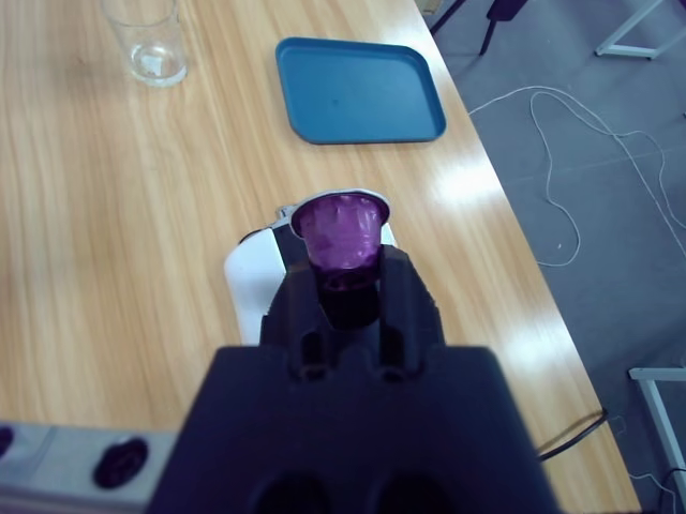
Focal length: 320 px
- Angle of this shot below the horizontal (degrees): 67
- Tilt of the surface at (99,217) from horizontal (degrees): 0
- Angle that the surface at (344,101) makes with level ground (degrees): 1
